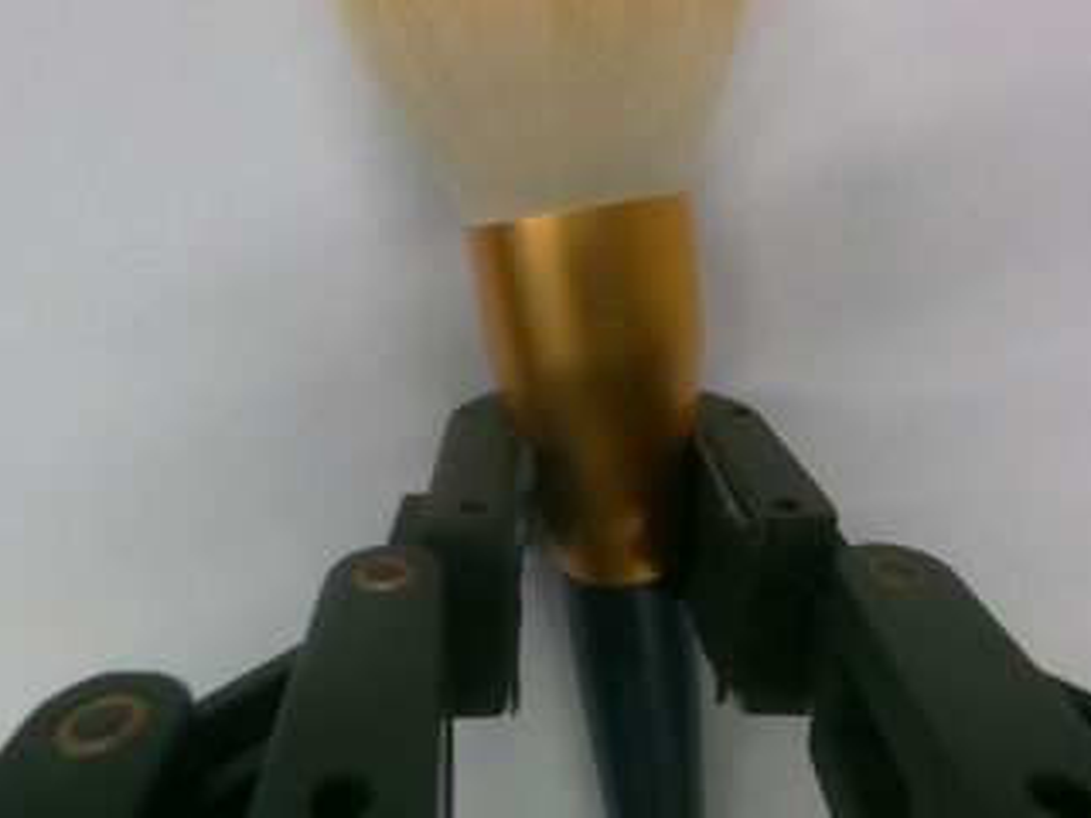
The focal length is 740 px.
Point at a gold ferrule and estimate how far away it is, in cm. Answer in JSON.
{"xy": [584, 270], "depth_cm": 7.2}
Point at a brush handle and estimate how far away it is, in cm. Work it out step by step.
Location: (635, 662)
Edge pixels: (584, 703), (696, 687)
Apparent size = √((696 - 584)² + (703 - 687)²) = 113 px
True size ≈ 1.3 cm
Depth = focal length · true size / apparent size = 740 · 1.3 / 113 = 8.5 cm
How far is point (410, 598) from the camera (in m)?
0.063
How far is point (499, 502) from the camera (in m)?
0.070
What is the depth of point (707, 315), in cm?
10.3
